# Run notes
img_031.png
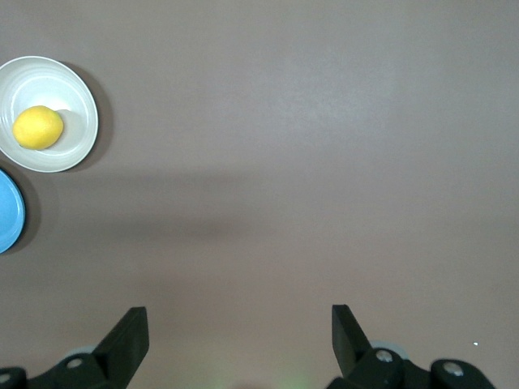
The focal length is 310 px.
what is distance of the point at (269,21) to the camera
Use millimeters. About 540 mm from the camera.
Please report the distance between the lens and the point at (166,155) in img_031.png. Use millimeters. I'd estimate 581 mm.
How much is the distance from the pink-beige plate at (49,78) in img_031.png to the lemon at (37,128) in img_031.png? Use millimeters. Around 105 mm.
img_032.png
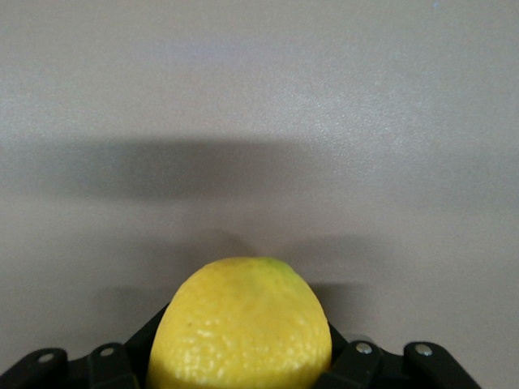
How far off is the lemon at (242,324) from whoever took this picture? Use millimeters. Its depth is about 101 mm.
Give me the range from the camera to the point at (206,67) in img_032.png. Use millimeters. About 148 mm.
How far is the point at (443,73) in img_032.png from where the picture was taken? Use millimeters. I'd say 148 mm.
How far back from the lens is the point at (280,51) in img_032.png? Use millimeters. Looks like 147 mm.
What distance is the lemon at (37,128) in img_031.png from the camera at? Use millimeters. Looks like 509 mm.
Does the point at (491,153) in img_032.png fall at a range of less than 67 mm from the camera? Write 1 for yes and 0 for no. 0
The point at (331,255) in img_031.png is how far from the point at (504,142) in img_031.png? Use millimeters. About 383 mm.
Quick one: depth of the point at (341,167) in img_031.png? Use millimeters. Close to 585 mm.
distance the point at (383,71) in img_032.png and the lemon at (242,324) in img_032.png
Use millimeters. They're about 128 mm apart.
